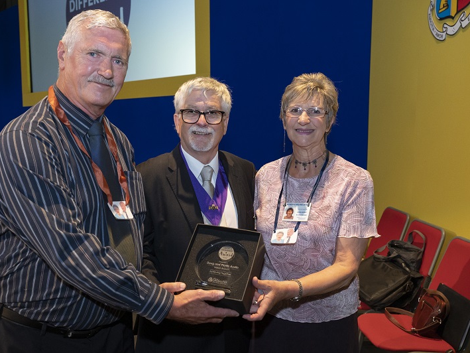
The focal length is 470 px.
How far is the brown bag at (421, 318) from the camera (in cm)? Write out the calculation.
Edges: (384, 311), (449, 311)
Real size ≈ 36.9 cm
Apparent size = 449 − 384 = 65 px
Distance from the camera = focal length × real size ÷ apparent size = 470 × 36.9 ÷ 65 = 266.8 cm
